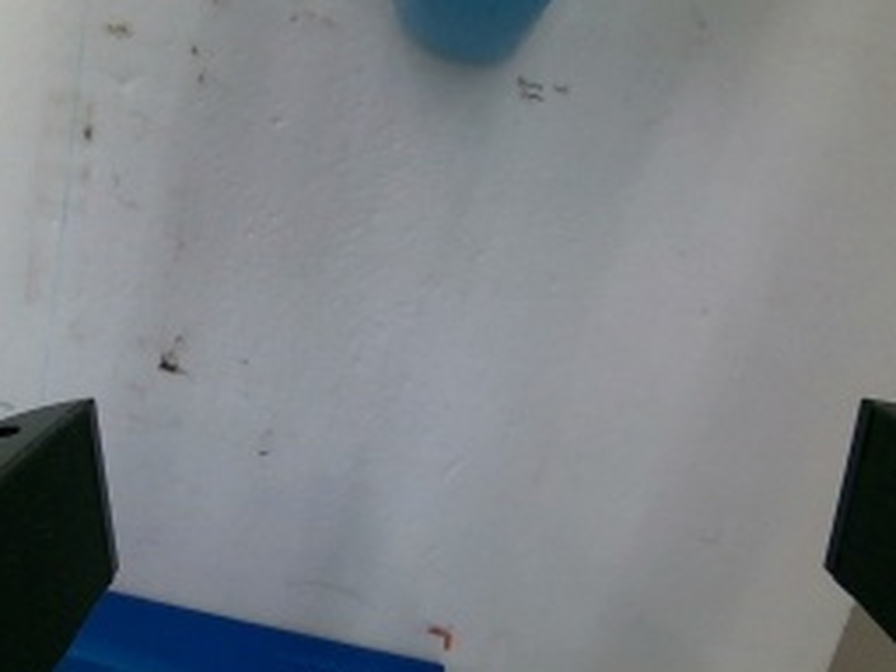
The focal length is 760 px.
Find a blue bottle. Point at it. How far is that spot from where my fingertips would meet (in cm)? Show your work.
Where the fingertips would meet: at (467, 459), depth: about 11.4 cm
Blue bottle: at (467, 33), depth: about 22.8 cm
Ahead = object depth - fingertip depth = 22.8 - 11.4 = 11.4 cm
Right of the fingertips: about 1.0 cm
Down from the fingertips: about -12.1 cm
Distance = sqrt(ahead^2 + right^2 + down^2) = sqrt(11.4^2 + 1.0^2 + (-12.1)^2) = 16.7 cm
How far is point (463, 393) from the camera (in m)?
0.256
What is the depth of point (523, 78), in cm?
23.3
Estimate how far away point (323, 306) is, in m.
0.249
